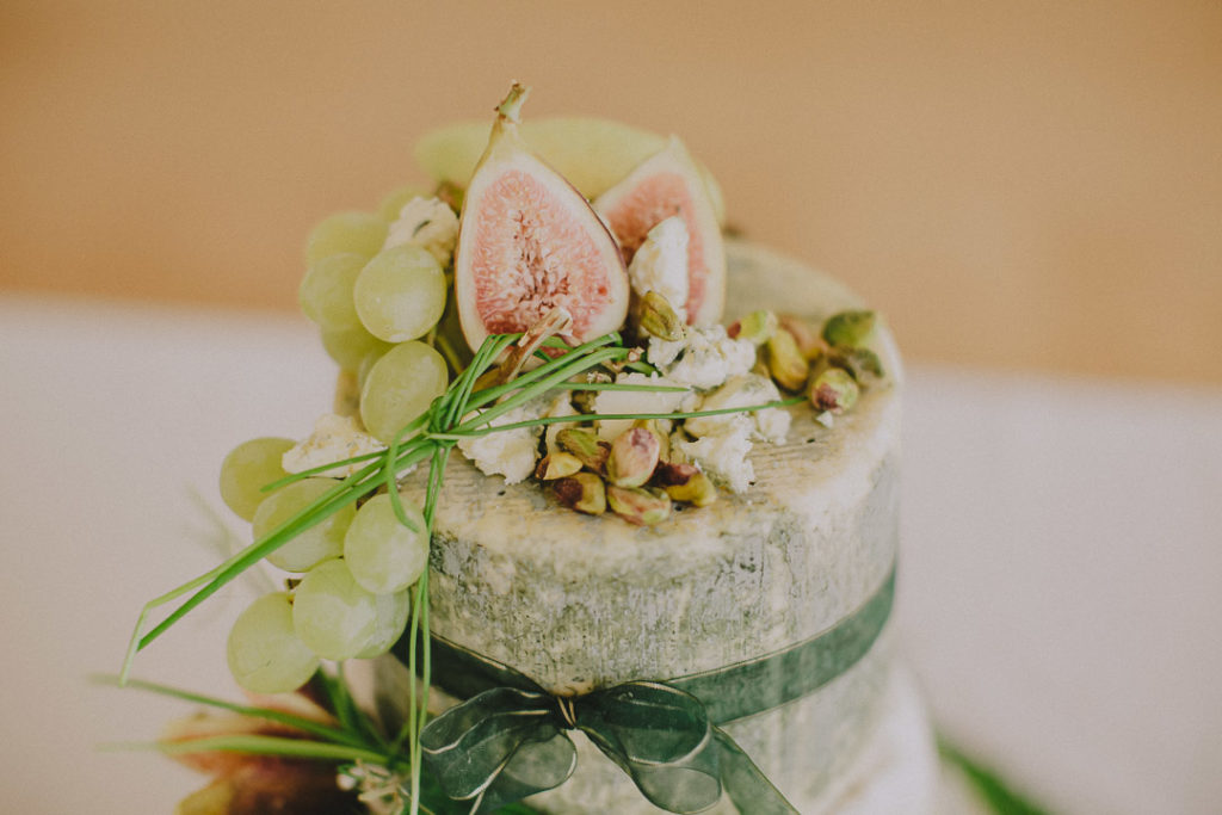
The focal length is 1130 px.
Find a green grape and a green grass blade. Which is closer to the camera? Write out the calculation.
Green grape: pixel (401, 389), depth ≈ 23.7 cm
Green grass blade: pixel (241, 710), depth ≈ 27.0 cm
Depths: 23.7 < 27.0
Closer: green grape
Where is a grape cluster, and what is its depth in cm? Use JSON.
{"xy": [370, 533], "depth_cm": 22.0}
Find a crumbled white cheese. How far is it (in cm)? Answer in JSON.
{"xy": [664, 264], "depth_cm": 24.3}
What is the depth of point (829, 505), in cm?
24.2
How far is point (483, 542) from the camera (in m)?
0.231
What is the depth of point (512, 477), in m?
0.241
